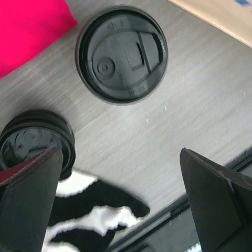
Judging from the image, how far is point 143,74 from point 179,97?
(A) 15.0 centimeters (B) 45.7 centimeters (C) 21.8 centimeters (D) 31.5 centimeters
=> (A) 15.0 centimeters
Is point 249,136 nearer the camera than the loose black lid located at 34,142, or is it the reverse?
(A) the loose black lid located at 34,142 (B) point 249,136
=> (A) the loose black lid located at 34,142
Tell me how far into the scene point 196,209 sits, measured from the camera.
(A) 11.8 centimeters (B) 7.5 centimeters
=> (A) 11.8 centimeters
Guess how far point 19,234 is from the lens.
(A) 76.3 centimeters (B) 18.1 centimeters (C) 8.8 centimeters (D) 37.2 centimeters
=> (C) 8.8 centimeters
For point 179,97 and point 1,42, whose distance to the camera is larger?
(A) point 1,42 (B) point 179,97
=> (B) point 179,97
Is point 143,74 farther from the camera than point 53,75, or is it the other way around?
(A) point 143,74 (B) point 53,75
=> (B) point 53,75
How far from point 19,234 is the loose black lid located at 34,142?
(A) 11.2 centimeters (B) 17.3 centimeters
=> (B) 17.3 centimeters
If you stretched a string from point 53,75 straight to point 1,42, how long would it be?
(A) 3.5 centimeters (B) 6.7 centimeters
=> (B) 6.7 centimeters
